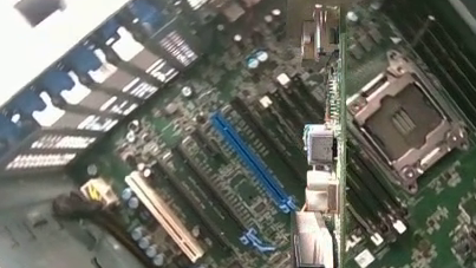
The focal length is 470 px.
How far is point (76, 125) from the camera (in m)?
0.309
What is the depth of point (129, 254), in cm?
37.2
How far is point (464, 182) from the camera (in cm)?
38.3
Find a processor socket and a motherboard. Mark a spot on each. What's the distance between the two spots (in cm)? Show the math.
Processor socket: pixel (409, 128), depth: about 37.9 cm
Motherboard: pixel (456, 174), depth: about 38.2 cm
Gap across the image: about 5.5 cm
Depth gap = 38.2 - 37.9 = 0.3 cm
Straight-line distance = sqrt(gap across the image^2 + depth gap^2) = sqrt(5.5^2 + 0.3^2) = 5.5 cm
